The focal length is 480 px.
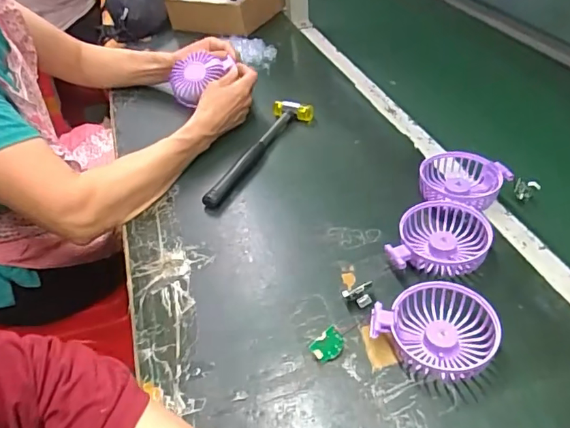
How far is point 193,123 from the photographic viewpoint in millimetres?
655

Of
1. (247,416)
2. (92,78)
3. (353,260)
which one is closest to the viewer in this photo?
(247,416)

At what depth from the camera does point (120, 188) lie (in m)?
0.593

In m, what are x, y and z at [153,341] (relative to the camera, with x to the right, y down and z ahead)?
(-0.130, 0.126, 0.478)

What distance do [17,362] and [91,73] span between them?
2.216ft

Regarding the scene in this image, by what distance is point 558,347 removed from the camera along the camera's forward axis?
1.383 feet

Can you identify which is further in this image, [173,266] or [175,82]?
[175,82]

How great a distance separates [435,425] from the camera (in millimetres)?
388

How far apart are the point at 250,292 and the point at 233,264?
0.049 meters

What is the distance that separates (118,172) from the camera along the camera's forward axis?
1.946 feet

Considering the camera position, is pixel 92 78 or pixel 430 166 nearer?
pixel 430 166

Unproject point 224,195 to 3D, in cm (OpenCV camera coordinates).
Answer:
(-7.8, -2.3, 62.5)

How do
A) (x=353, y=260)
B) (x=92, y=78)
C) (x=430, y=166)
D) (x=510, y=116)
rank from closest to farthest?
(x=353, y=260) < (x=430, y=166) < (x=92, y=78) < (x=510, y=116)

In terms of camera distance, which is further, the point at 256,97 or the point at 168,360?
the point at 256,97

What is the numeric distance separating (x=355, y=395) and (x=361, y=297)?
9.9 cm

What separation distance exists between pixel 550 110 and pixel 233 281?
29.77 inches

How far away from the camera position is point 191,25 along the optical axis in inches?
45.50

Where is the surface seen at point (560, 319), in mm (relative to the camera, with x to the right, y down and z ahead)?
(252, 96, 442)

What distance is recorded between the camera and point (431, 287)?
45.0 cm

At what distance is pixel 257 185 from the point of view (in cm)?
64.6

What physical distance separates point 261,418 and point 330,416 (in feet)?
0.190

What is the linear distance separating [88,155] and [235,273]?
0.475m

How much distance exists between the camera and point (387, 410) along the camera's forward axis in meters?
0.402
